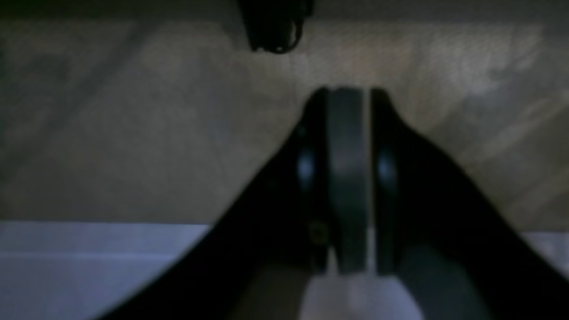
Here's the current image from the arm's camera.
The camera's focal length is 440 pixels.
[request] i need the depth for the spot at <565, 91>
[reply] 622 millimeters
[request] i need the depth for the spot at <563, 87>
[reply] 618 millimeters
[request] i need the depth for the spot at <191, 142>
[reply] 787 millimeters
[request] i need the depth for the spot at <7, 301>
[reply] 928 millimeters
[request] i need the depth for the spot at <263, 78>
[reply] 680 millimeters
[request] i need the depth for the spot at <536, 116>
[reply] 663 millimeters
